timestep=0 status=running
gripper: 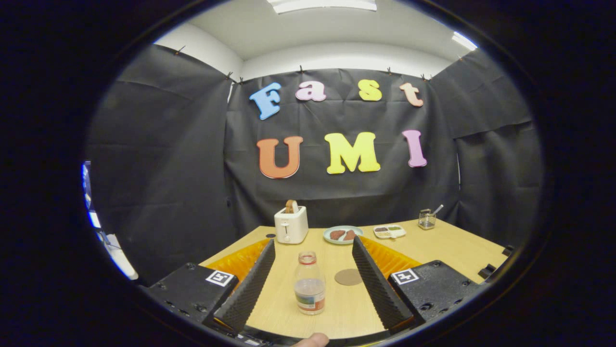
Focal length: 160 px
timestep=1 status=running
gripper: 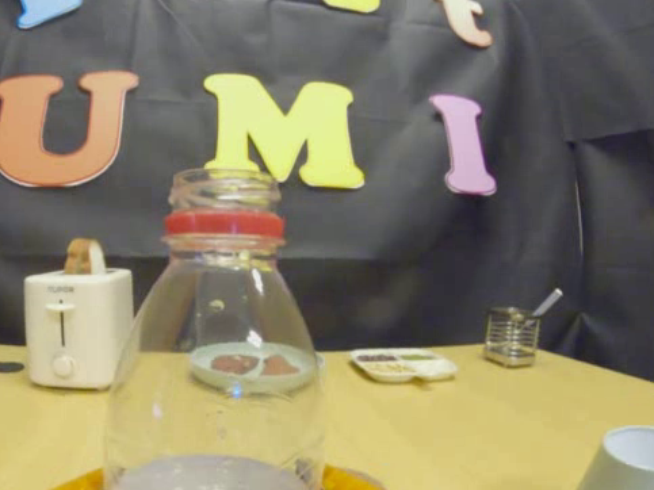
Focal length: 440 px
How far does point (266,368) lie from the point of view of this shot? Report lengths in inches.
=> Approximately 3.9 in.
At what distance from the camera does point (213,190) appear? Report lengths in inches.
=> Approximately 4.4 in.
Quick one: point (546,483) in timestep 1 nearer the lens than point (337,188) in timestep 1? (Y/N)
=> Y.
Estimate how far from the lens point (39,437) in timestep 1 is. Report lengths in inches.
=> Approximately 11.5 in.
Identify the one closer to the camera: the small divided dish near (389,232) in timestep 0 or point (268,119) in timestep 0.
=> The small divided dish near (389,232) in timestep 0.
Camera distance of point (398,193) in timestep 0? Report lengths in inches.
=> Approximately 34.9 in.
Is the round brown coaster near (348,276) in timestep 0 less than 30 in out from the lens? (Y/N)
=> Y.
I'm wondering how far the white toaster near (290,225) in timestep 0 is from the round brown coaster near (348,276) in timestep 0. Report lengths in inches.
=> Approximately 13.8 in.
